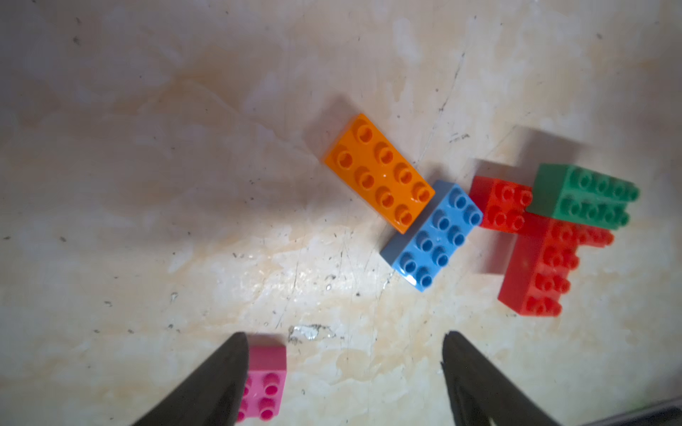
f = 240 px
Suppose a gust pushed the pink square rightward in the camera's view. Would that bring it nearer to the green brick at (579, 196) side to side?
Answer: yes
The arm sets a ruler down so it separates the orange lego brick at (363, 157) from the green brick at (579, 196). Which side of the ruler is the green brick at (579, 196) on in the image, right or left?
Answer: right
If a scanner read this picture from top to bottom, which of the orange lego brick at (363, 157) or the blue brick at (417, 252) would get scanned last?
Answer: the blue brick
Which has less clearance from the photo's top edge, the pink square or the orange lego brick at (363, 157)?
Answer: the orange lego brick
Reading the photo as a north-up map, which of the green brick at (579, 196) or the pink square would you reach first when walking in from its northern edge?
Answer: the green brick
